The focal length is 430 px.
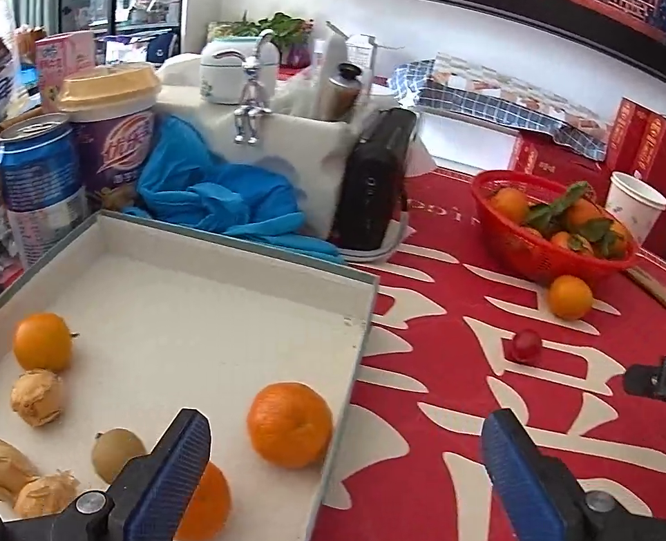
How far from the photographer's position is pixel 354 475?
0.588 feet

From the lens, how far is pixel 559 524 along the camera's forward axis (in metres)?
0.061

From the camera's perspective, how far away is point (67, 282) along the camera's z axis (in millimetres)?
248

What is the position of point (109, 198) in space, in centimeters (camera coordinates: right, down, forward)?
(-16.9, -5.7, 28.8)

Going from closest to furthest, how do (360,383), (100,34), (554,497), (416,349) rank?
(554,497) < (360,383) < (416,349) < (100,34)

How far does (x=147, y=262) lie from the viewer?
0.920 feet

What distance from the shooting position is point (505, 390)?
230 mm

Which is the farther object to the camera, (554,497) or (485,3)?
(485,3)

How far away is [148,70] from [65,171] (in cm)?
9.4

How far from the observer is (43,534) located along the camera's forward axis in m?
0.058

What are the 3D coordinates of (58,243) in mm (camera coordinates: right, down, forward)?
(-179, -21, 235)

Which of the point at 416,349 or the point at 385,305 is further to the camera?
the point at 385,305

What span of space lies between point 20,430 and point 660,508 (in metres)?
0.353

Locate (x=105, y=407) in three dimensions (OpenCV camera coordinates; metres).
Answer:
(-0.116, 0.067, 0.184)

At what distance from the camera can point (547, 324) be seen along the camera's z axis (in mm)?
287

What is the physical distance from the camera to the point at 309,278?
0.846ft

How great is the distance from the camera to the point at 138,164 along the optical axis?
0.288m

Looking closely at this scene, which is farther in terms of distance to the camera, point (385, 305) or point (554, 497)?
point (385, 305)

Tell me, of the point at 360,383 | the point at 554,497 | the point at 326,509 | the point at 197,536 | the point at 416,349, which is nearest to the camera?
the point at 554,497

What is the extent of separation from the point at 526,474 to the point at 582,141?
163.3cm

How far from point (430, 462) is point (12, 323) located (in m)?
0.249

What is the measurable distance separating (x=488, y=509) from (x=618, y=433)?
11.3 cm

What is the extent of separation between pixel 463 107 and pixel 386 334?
1.382 metres
